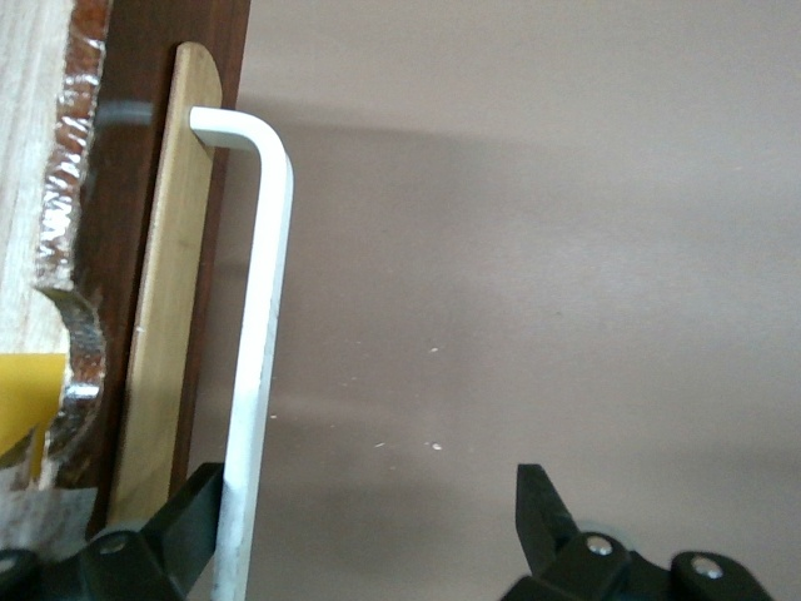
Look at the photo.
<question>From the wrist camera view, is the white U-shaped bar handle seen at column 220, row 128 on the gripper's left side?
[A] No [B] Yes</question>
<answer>B</answer>
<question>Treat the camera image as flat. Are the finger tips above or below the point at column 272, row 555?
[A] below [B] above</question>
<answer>B</answer>
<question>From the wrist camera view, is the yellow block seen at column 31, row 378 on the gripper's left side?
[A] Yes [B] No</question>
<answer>A</answer>
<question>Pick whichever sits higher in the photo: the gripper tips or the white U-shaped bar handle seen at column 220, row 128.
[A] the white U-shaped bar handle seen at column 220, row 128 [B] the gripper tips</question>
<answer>A</answer>
